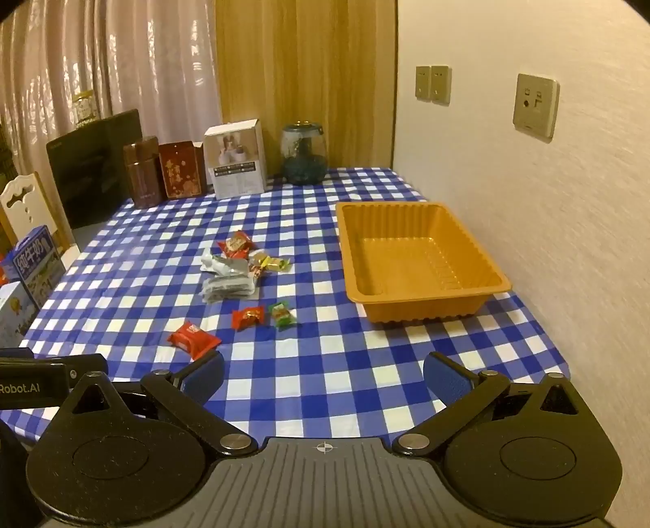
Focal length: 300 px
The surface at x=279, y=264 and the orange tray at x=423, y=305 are 0.239 meters apart.
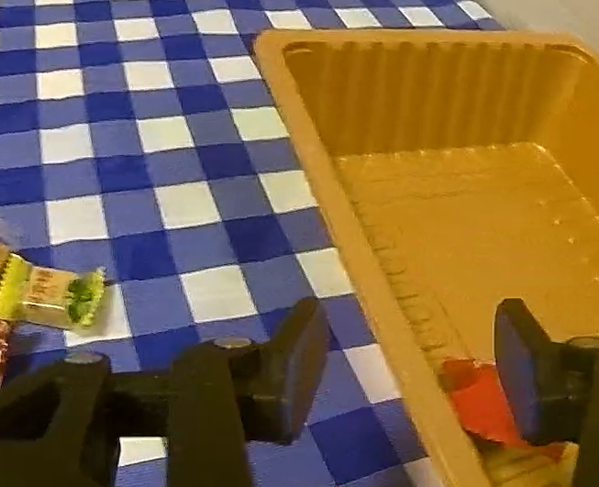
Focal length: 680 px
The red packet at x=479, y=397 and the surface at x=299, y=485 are 0.072 meters apart.
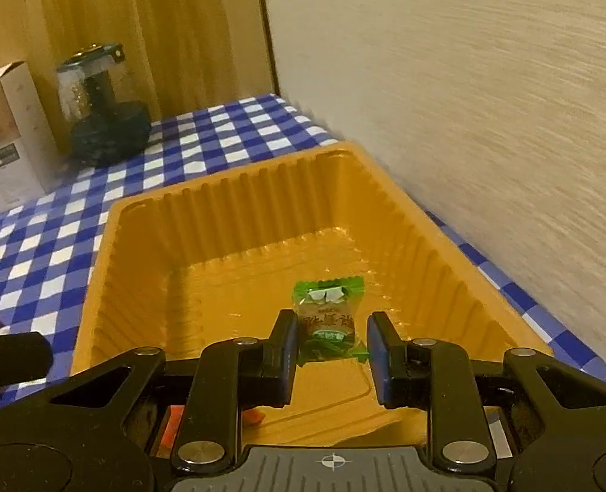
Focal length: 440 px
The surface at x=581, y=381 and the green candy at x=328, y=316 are 0.084 meters apart.
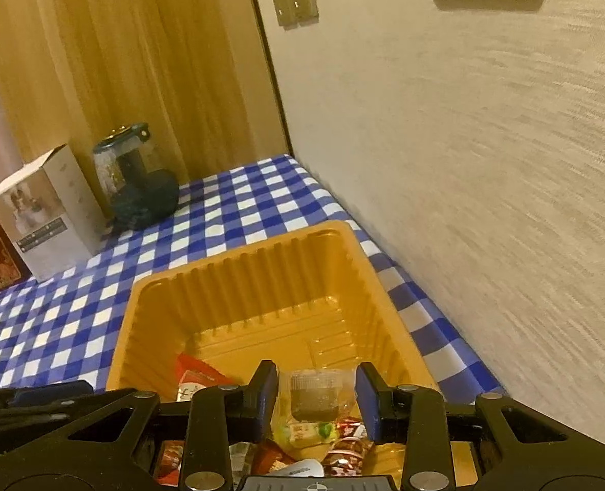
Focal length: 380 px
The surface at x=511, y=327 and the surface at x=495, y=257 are 0.047 meters apart.
